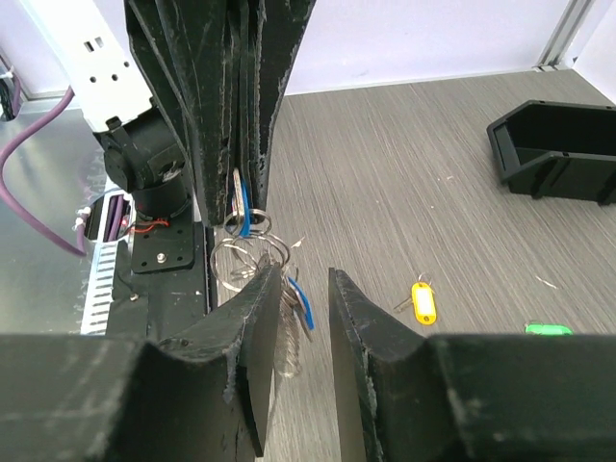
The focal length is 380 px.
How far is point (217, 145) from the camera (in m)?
0.117
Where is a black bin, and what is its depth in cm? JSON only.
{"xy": [533, 144], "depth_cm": 56.6}
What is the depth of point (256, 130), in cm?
12.0
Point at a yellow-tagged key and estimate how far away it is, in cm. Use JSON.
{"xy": [422, 294], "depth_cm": 41.2}
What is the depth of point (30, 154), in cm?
54.9
